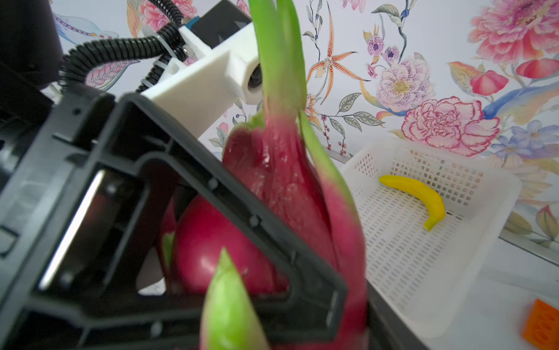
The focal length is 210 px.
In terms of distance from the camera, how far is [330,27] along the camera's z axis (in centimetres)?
51.2

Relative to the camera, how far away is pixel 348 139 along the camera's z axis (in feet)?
2.183

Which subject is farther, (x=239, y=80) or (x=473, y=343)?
(x=473, y=343)

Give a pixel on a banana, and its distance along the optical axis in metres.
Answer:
[419,194], 0.493 metres

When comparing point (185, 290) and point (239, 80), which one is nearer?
point (185, 290)

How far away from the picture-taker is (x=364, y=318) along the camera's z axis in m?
0.077

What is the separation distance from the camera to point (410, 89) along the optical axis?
45.5 centimetres

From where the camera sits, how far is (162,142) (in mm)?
59

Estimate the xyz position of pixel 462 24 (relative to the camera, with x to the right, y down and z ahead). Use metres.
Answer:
(0.299, -0.231, 0.344)

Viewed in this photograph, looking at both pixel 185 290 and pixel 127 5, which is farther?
pixel 127 5

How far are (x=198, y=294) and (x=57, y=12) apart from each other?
572 mm

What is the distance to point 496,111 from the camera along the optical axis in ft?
1.228

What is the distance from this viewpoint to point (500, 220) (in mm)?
344

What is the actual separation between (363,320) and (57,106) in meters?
0.121

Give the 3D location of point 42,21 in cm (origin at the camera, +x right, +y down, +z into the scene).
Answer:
(-11.6, -7.0, 8.9)

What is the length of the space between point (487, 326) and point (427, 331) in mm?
155

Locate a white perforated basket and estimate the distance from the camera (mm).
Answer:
(426, 276), 401 mm

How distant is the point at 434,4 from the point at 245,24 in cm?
42.5

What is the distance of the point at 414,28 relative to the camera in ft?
1.286
